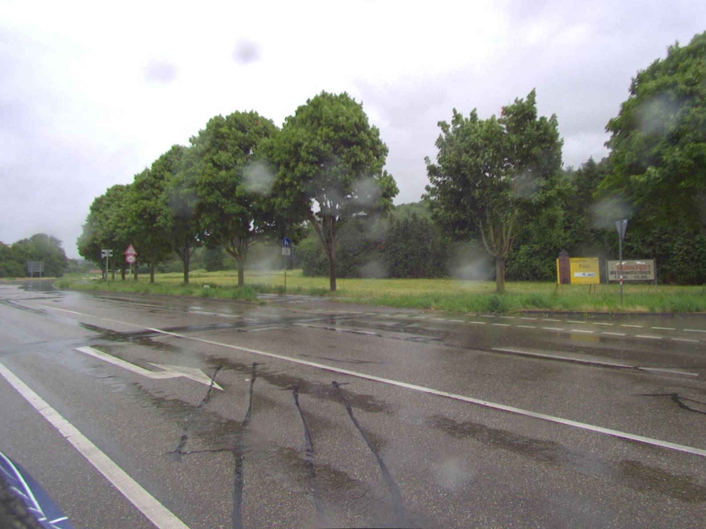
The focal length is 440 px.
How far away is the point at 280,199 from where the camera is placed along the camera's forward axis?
22.8m

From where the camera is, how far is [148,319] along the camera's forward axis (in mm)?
14196

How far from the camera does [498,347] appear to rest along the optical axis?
2034cm

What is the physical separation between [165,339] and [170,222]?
78.8ft

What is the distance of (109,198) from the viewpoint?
60.2 meters

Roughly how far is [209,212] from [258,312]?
46.2 feet

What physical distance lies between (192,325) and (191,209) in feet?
67.7

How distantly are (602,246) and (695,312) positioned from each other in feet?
96.6

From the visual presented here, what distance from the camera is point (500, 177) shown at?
19.2 metres

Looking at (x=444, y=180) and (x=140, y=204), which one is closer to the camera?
(x=444, y=180)

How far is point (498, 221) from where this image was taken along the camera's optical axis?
20470mm

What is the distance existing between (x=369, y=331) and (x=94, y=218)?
196ft

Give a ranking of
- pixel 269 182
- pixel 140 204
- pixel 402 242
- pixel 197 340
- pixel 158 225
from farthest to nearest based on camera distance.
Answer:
pixel 402 242 → pixel 158 225 → pixel 140 204 → pixel 269 182 → pixel 197 340

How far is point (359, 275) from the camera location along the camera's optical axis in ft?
212

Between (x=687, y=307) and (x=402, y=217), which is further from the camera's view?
(x=402, y=217)

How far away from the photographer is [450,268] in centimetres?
5296

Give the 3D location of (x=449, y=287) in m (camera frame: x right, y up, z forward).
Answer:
(8.90, -2.04, 40.23)

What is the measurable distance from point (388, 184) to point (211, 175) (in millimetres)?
11522

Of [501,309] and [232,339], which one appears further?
[501,309]

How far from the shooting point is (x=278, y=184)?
2277 centimetres

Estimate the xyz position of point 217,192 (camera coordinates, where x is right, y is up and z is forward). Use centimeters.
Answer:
(-849, 439, 2801)

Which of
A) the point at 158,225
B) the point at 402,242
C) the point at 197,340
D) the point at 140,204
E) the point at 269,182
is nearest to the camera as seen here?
the point at 197,340

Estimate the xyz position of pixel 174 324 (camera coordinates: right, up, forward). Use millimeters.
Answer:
(-5005, -1636, 12630)
